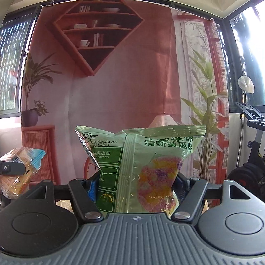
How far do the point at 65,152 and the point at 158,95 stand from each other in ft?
1.773

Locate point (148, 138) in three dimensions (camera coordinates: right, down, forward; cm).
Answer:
(1.3, 0.5, 12.3)

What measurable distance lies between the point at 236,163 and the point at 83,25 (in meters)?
1.658

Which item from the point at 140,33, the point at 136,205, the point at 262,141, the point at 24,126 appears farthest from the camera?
the point at 262,141

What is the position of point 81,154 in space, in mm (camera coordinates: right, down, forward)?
(-245, 103, 697)

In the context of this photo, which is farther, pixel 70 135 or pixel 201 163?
pixel 201 163

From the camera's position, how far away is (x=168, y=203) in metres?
0.103

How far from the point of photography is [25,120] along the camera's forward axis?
2.056ft

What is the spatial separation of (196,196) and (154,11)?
40.37 inches

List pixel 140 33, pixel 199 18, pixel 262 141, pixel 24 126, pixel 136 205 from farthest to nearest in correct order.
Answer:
pixel 262 141 > pixel 199 18 > pixel 140 33 > pixel 24 126 > pixel 136 205

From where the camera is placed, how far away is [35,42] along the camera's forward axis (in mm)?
609

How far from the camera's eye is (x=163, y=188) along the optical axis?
0.105 meters

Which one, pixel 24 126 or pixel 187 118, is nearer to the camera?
pixel 24 126

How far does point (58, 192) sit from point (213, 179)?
994 millimetres

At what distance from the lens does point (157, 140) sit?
0.120 metres

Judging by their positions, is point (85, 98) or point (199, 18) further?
point (199, 18)

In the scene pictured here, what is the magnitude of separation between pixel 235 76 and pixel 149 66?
1.207m

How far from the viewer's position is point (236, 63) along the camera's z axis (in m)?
1.297

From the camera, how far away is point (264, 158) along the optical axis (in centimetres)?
75.9

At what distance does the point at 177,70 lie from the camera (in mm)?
770

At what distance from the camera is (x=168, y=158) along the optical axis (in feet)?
0.362

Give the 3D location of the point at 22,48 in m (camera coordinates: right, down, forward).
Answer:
(-1.091, -0.828, 1.022)

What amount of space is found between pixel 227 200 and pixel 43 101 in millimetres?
777
